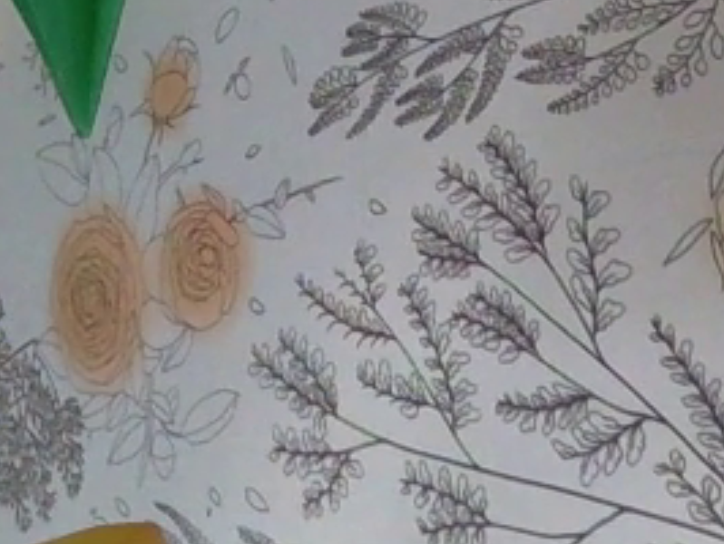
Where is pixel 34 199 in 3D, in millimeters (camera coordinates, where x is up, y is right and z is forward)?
(18, -81, 272)

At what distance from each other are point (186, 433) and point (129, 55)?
84 mm

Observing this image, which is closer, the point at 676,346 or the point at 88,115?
the point at 676,346

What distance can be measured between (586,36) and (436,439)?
69 mm

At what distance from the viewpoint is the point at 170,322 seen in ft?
0.76

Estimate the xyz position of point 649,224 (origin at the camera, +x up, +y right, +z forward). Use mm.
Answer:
(7, 40, 146)

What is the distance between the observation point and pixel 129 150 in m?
0.24

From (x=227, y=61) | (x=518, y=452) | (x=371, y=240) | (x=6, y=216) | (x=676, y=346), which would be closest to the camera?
(x=676, y=346)

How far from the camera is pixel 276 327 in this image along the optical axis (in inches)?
8.08

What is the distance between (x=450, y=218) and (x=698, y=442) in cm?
5.4

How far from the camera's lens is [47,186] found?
10.54 inches

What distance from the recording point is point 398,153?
0.18 m

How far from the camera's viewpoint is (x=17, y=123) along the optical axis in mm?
278

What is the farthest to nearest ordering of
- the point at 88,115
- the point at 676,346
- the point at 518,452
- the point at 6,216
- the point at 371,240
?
the point at 6,216 > the point at 88,115 > the point at 371,240 > the point at 518,452 > the point at 676,346

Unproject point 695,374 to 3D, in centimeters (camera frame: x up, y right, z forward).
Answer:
(-1.4, 4.5, 14.2)

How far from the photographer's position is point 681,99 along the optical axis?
142mm

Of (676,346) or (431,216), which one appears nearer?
(676,346)

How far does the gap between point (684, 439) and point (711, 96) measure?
0.05 metres

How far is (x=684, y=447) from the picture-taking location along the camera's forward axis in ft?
0.47

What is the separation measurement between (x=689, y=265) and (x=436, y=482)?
0.194ft

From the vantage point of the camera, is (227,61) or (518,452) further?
(227,61)

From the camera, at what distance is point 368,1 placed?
0.18 m
